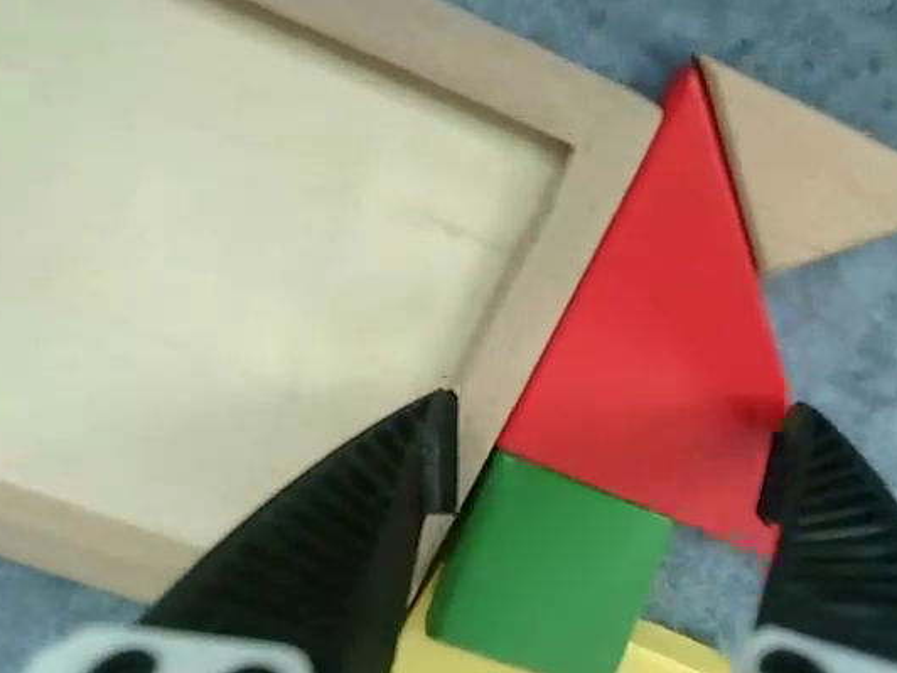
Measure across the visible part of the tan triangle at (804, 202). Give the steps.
Physical size ≈ 2.6 cm
Endpoints: (770, 271), (843, 123)
Apparent size = √((843 - 770)² + (271 - 123)²) = 165 px
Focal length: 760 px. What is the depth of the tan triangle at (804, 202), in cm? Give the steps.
Depth = focal length × physical size / apparent size = 760 × 2.6 / 165 = 12.0 cm
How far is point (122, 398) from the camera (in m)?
0.137
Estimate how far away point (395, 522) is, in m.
0.096
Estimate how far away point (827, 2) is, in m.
0.111
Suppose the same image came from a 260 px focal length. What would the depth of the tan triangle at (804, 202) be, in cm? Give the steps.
Depth = focal length × physical size / apparent size = 260 × 2.6 / 165 = 4.1 cm
